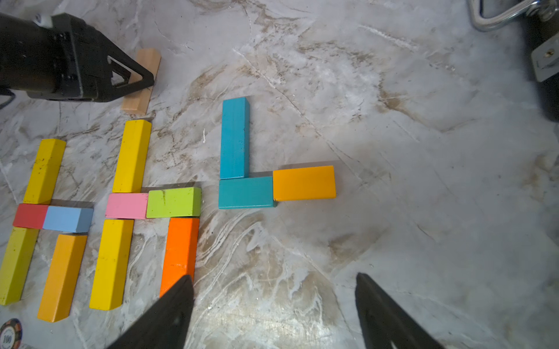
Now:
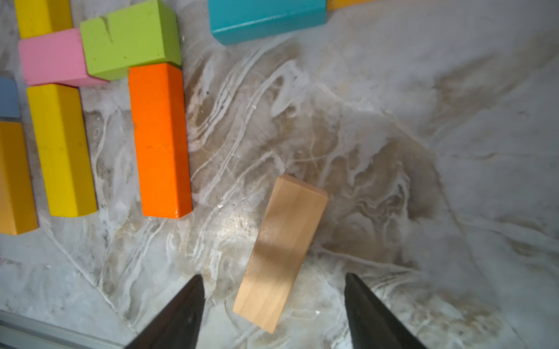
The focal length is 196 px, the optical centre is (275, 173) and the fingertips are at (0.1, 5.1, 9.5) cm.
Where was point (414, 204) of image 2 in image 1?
[325, 315]
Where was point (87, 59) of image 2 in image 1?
[148, 210]
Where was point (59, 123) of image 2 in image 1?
[118, 243]
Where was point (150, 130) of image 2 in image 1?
[175, 255]
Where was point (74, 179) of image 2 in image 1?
[115, 281]
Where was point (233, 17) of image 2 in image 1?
[230, 202]
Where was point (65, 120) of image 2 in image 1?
[122, 240]
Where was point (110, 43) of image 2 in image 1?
[163, 204]
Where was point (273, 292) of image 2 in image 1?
out of view
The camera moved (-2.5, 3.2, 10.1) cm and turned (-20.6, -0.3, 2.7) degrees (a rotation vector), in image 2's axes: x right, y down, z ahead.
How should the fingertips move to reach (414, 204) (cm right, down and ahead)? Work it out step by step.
In image 1: (325, 315)
Lens distortion: small
Without the rotation = (325, 315) rotated by (20.6, 0.3, -2.7) degrees = (322, 225)
Disparity in x = 322 - 414 = -92 px
Pixels from centre = 322 - 275 = 47 px
Depth = (focal length · move right - pixels from centre · move ahead) / disparity = (196 · (-2.5) - 47 · 10.1) / (-92) = (-490 - 474.7) / (-92) = -964.7 / (-92) = 10.5 cm
Right of the camera ≈ 7.5 cm
Down from the camera ≈ 1.5 cm
From the fingertips = (right, down, depth) - fingertips = (7.5, 1.5, 10.5) - (0.1, 5.1, 9.5) = (7.4, -3.6, 1.0) cm
Between the fingers? no
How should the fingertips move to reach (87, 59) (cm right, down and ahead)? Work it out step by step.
In image 1: (148, 210)
Lens distortion: small, but non-square pixels can throw off triangulation
Depth ≈ 12.4 cm
Right of the camera ≈ -11.9 cm
Down from the camera ≈ -6.7 cm
From the fingertips = (right, down, depth) - fingertips = (-11.9, -6.7, 12.4) - (0.1, 5.1, 9.5) = (-12.0, -11.8, 2.9) cm
Between the fingers? no
